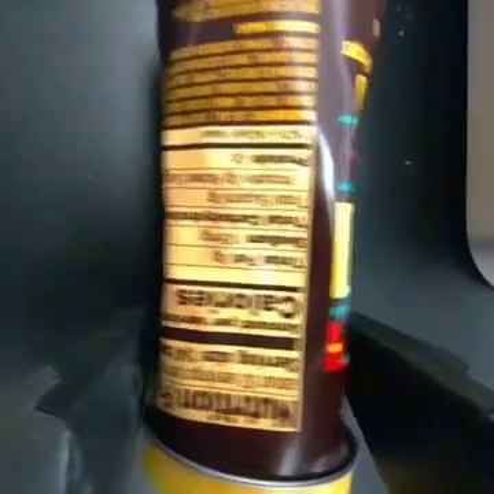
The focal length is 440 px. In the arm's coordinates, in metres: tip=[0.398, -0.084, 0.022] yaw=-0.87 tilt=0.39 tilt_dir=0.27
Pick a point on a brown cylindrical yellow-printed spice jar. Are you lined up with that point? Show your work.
Brown cylindrical yellow-printed spice jar: at (254, 261)
Going straight down, the gripper lands at: (249, 323)
Offset right in the image ~ -0.006 m
Offset up in the image ~ 0.017 m
Image right, in the arm's axes = (cos(yaw), sin(yaw)) = (cos(-0.87), sin(-0.87)) = (0.645, -0.764)
Image up, in the arm's axes = (-sin(yaw), cos(yaw)) = (0.764, 0.645)
Move = offset right * image right + offset up * image up = -0.006 * (0.645, -0.764) + 0.017 * (0.764, 0.645) = (0.009, 0.016) m
Target = tip + move = (0.398, -0.084) + (0.009, 0.016) = (0.407, -0.068) m
Length of the move = sqrt(0.009**2 + 0.016**2) = 0.018 m
Lined up (within 0.02 m)? 0.018 < 0.02, so yes
